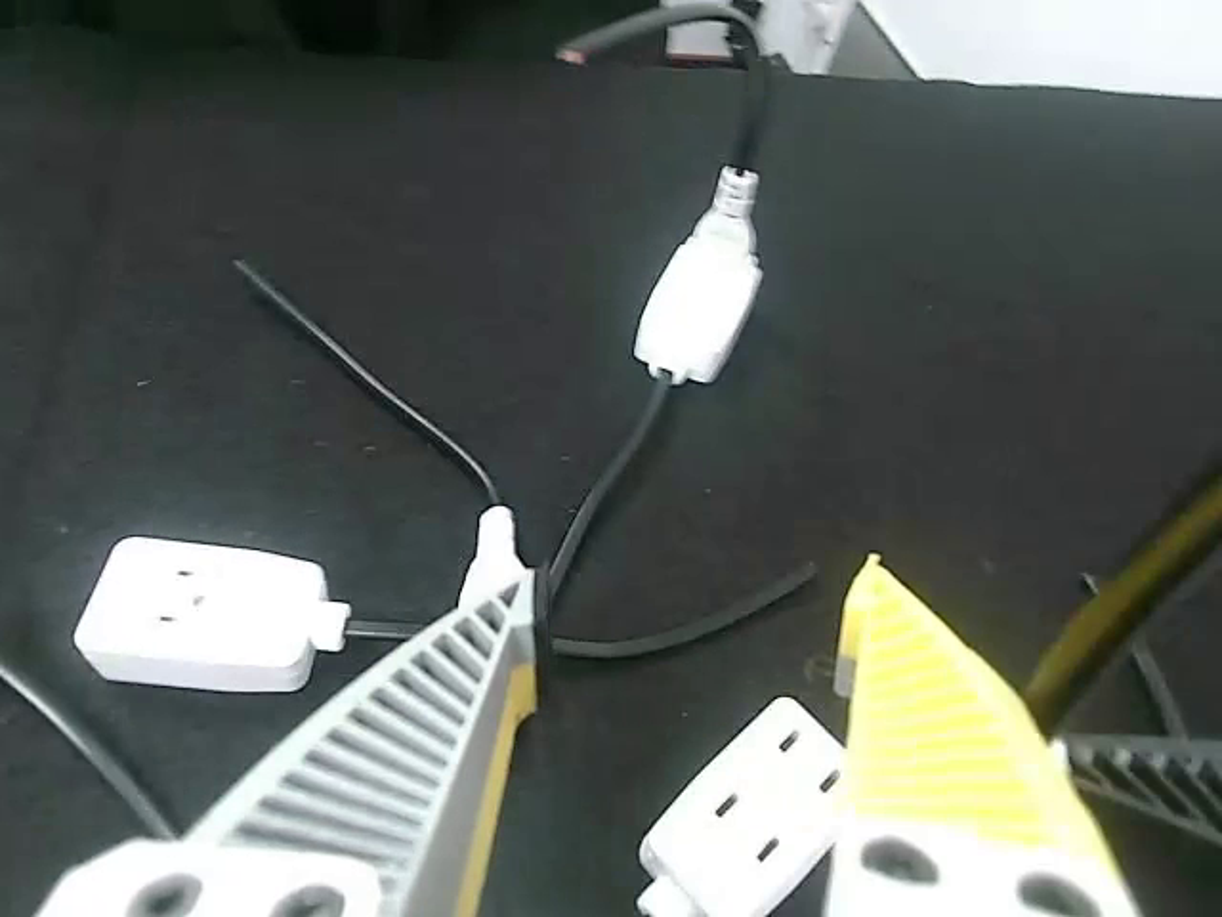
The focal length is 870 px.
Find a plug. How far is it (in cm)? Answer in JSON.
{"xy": [180, 612], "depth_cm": 19.8}
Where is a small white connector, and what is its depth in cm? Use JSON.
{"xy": [701, 297], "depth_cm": 28.4}
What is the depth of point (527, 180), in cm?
34.4
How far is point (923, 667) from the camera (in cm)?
10.3
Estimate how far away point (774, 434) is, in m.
0.28
